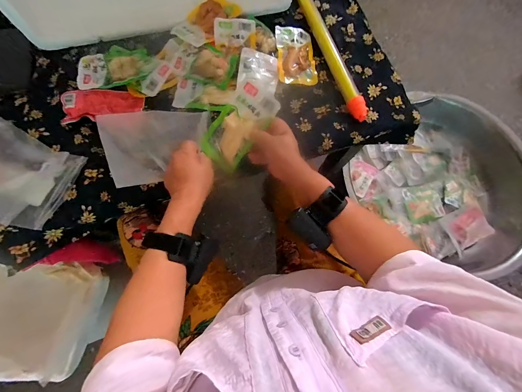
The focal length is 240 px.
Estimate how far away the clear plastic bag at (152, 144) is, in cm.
40.4
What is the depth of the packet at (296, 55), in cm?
49.8
